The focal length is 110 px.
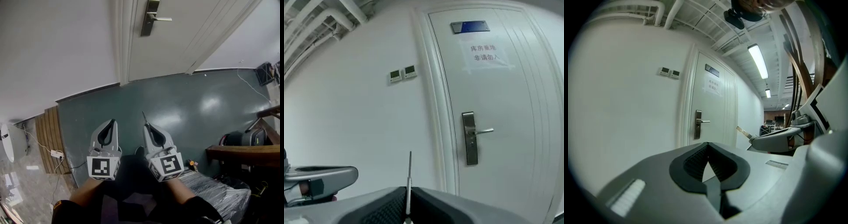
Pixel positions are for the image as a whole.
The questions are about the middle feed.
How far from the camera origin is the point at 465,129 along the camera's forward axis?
662mm

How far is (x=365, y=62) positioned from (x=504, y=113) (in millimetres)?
1077

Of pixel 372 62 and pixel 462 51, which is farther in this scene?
pixel 372 62

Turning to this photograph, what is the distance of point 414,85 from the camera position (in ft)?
2.423

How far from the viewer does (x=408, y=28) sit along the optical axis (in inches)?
31.56

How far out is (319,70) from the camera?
3.073 feet

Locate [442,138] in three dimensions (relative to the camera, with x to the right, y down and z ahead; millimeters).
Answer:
(112, 162, 666)

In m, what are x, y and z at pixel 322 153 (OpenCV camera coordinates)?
(-1.036, 0.394, 0.811)

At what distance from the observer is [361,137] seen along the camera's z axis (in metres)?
0.755

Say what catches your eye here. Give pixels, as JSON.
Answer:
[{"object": "key", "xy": [409, 179]}]

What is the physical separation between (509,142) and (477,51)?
0.630 metres

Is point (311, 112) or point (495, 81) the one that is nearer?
point (495, 81)

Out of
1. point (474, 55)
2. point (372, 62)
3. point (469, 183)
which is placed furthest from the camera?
point (372, 62)

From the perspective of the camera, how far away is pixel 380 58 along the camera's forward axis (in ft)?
2.647

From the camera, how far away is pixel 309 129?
2.885 feet

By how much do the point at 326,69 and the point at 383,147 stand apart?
3.479ft

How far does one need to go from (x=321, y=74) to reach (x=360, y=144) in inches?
36.74

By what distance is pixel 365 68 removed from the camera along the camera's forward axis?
81.8cm
